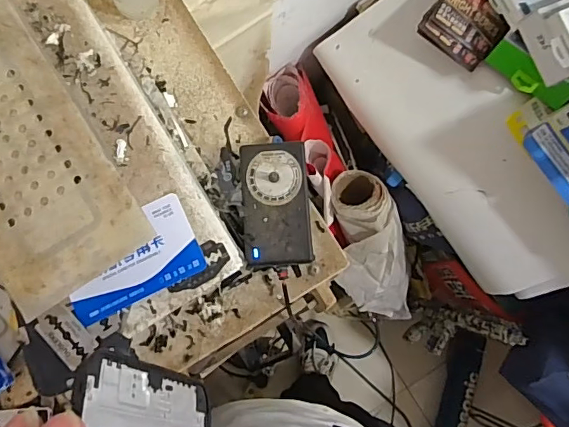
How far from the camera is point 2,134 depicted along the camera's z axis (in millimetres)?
247

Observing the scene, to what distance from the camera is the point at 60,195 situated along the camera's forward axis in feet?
0.804

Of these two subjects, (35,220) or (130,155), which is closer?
(35,220)

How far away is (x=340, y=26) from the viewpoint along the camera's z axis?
0.891m

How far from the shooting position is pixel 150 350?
0.363m

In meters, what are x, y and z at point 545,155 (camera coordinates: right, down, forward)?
(0.384, -0.086, 0.725)

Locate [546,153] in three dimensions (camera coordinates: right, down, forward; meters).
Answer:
(0.384, -0.089, 0.724)

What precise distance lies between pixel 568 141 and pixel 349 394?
936 millimetres

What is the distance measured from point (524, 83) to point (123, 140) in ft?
2.248

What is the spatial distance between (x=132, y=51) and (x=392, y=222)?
653 millimetres

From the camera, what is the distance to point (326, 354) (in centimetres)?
132.5

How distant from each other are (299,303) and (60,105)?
26.6 cm

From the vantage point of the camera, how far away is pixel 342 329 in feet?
4.527

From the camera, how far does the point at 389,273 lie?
3.240ft

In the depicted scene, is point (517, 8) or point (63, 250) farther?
point (517, 8)

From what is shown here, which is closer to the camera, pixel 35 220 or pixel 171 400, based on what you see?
pixel 171 400

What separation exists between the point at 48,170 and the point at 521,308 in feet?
3.141

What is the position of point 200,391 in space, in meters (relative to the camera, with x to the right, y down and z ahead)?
(-0.038, 0.079, 0.213)

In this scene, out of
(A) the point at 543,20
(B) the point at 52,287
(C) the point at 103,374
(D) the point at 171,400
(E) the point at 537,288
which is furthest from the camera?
(E) the point at 537,288

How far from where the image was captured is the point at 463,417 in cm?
132.3

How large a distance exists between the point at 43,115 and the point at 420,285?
4.044ft

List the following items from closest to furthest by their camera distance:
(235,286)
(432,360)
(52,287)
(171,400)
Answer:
1. (171,400)
2. (52,287)
3. (235,286)
4. (432,360)

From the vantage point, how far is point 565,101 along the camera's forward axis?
760mm
